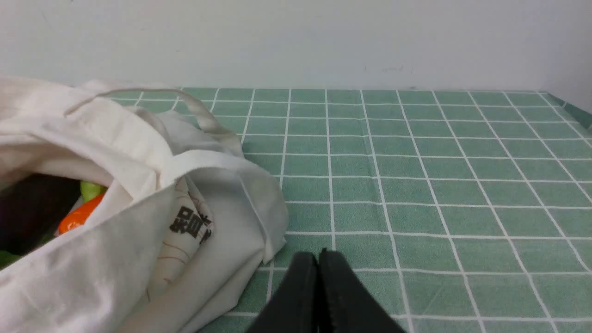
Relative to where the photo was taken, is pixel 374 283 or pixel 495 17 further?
pixel 495 17

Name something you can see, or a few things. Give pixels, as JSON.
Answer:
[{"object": "bag", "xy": [138, 194]}]

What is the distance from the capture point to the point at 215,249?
0.283 m

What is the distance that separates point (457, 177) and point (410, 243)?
0.112m

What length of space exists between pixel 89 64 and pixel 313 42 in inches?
11.93

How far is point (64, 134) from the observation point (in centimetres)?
28.6

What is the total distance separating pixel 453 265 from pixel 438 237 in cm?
3.1

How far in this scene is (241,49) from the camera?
0.548 m

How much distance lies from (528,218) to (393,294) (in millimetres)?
163

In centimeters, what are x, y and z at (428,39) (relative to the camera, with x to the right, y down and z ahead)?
(15.4, -16.8, 52.4)

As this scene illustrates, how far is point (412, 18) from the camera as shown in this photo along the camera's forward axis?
1.665 ft

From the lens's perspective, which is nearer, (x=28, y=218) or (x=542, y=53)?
(x=28, y=218)

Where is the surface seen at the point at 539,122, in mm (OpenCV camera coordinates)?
(291, -64, 523)

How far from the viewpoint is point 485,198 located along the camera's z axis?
40.9cm

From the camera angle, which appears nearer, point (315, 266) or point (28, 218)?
point (315, 266)

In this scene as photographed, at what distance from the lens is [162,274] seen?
0.243m

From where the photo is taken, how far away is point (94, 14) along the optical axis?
523 mm

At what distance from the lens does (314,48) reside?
0.544 metres
